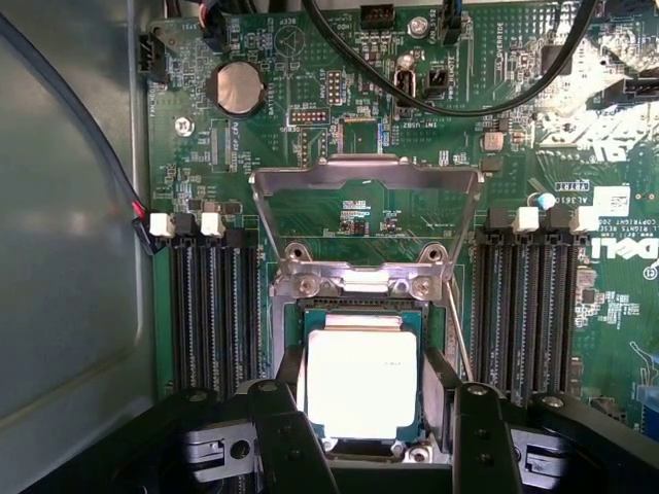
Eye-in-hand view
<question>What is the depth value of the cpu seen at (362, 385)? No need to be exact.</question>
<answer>15cm.</answer>
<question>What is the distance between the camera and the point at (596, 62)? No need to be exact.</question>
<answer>15cm.</answer>
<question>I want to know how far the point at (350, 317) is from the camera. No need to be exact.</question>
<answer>16cm.</answer>
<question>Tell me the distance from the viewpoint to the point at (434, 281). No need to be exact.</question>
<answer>16cm.</answer>
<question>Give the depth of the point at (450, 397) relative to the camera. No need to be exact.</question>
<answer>11cm.</answer>
